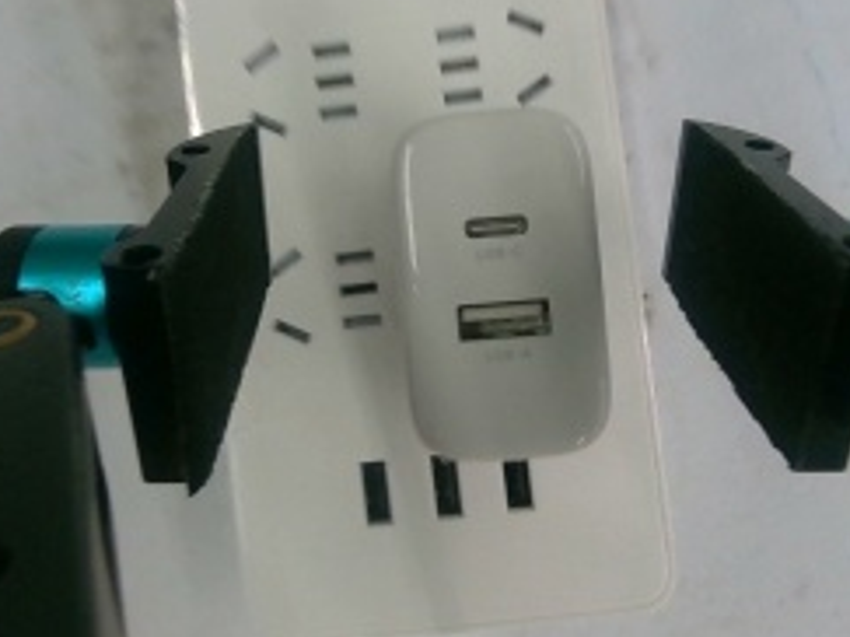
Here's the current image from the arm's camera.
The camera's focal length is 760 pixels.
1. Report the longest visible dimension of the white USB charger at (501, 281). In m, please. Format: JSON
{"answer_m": 0.066}
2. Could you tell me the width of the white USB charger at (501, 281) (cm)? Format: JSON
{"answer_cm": 3.9}
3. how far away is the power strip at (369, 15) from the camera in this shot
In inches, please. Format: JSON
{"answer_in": 5.9}
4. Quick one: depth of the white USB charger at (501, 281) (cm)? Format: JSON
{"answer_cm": 14.6}
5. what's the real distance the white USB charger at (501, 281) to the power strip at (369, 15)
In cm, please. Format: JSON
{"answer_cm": 5.9}
